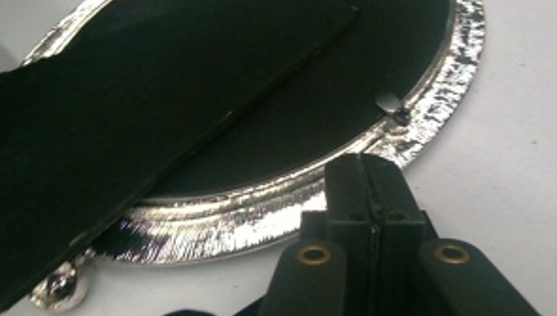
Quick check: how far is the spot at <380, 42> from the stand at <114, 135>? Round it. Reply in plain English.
The vector from the spot at <380, 42> to the stand at <114, 135> has a length of 9 centimeters.
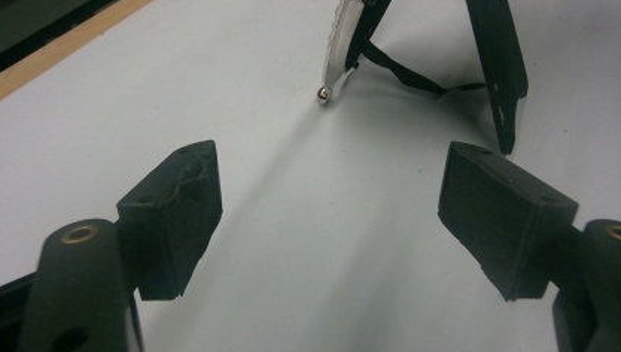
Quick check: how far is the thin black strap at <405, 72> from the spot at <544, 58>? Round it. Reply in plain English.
The vector from the thin black strap at <405, 72> to the spot at <544, 58> has a length of 9 centimeters.
